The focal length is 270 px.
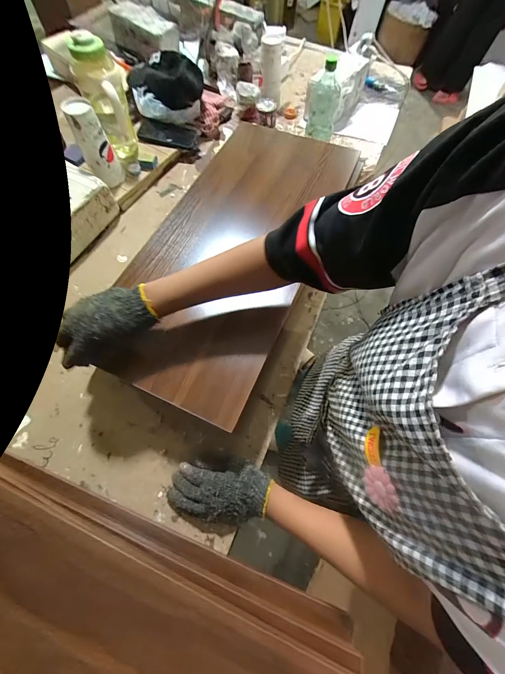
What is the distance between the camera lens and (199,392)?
414mm

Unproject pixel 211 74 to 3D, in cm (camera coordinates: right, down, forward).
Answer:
(-16.4, -106.1, 109.1)

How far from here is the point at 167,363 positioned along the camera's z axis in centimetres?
48.3

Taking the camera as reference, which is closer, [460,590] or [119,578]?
[460,590]

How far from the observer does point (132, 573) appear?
36.0cm

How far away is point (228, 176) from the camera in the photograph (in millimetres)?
653

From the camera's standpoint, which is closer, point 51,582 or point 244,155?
point 51,582

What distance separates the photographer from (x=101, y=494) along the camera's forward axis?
1.543 feet

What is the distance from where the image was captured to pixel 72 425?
1.722 ft

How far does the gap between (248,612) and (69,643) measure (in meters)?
0.222

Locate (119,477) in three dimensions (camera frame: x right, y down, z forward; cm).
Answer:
(-23.8, 25.3, 48.5)

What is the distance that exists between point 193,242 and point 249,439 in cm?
40.6

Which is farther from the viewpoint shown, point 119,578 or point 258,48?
point 258,48

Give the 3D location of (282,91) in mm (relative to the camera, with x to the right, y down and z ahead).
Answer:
(111, -906, 995)

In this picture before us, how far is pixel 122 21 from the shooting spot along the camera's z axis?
3.348 feet

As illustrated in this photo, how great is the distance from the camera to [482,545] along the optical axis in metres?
0.177

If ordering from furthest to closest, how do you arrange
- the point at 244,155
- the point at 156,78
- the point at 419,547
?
the point at 156,78, the point at 244,155, the point at 419,547

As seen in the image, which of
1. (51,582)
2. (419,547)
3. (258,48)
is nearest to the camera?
(419,547)

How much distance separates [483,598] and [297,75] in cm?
154.0

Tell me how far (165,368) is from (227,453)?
0.632 feet

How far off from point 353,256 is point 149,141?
34.41 inches

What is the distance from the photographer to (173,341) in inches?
18.97

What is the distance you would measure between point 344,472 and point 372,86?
1333mm
